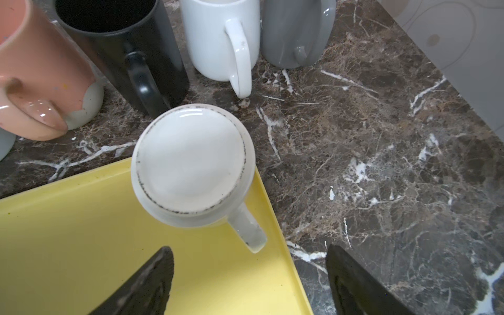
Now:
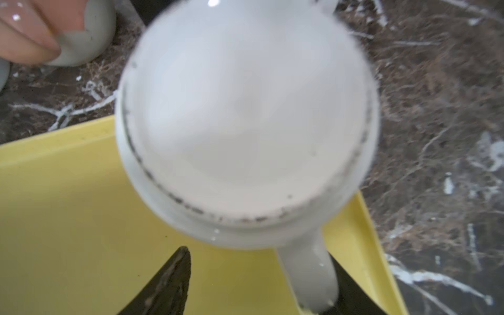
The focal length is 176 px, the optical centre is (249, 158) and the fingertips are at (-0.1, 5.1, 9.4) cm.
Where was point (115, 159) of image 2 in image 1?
[104, 196]
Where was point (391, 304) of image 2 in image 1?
[292, 275]
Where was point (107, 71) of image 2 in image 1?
[96, 132]
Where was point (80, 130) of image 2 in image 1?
[77, 178]
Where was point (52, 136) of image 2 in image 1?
[56, 184]
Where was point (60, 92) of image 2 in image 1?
[58, 150]
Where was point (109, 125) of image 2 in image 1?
[100, 173]
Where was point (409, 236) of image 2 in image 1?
[308, 230]
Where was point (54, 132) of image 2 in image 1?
[57, 182]
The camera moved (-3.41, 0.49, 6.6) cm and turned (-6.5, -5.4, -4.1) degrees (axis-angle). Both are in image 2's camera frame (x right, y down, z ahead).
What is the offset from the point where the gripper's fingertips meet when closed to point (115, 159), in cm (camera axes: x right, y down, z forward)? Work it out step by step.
Match in image 1: (104, 196)
Lens distortion: small
Without the rotation = (104, 196) rotated by (6.5, 5.4, 4.1) degrees = (130, 165)
Disparity in x = 130 - 115 = 15 px
Pixels from centre = 130 - 249 = -119 px
Depth = (focal length * move right - pixels from centre * move ahead) / disparity = (176 * (-3.41) - (-119) * 6.6) / 15 = (-600.16 - (-785.4)) / 15 = 185.24 / 15 = 12.3 cm
Right of the camera = (x - centre x) * depth / focal length = (115 - 249) * 12.3 / 176 = -9.4 cm
Down from the camera = (y - centre y) * depth / focal length = (159 - 158) * 12.3 / 176 = 0.1 cm
Offset = (right, down, depth) - fingertips = (-9.4, 0.1, 12.3) - (-0.1, 5.1, 9.4) = (-9.3, -5.0, 2.9) cm
Between the fingers? no
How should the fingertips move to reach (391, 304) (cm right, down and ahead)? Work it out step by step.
Match in image 1: (292, 275)
Lens distortion: small
Without the rotation = (292, 275) rotated by (6.5, 5.4, 4.1) degrees = (299, 254)
Disparity in x = 299 - 391 = -92 px
Pixels from centre = 299 - 249 = 50 px
Depth = (focal length * move right - pixels from centre * move ahead) / disparity = (176 * (-3.41) - 50 * 6.6) / (-92) = (-600.16 - 330) / (-92) = -930.16 / (-92) = 10.1 cm
Right of the camera ≈ 8.1 cm
Down from the camera ≈ 7.8 cm
Offset = (right, down, depth) - fingertips = (8.1, 7.8, 10.1) - (-0.1, 5.1, 9.4) = (8.2, 2.7, 0.7) cm
Between the fingers? no
